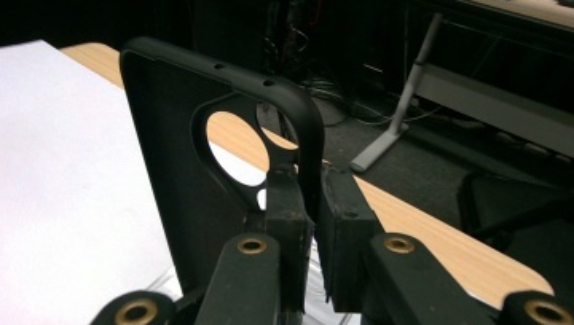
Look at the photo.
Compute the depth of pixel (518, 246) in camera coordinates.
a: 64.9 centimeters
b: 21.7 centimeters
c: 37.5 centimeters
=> a
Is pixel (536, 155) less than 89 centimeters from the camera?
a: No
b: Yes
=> a
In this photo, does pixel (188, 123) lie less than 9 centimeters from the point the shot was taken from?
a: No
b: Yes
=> a
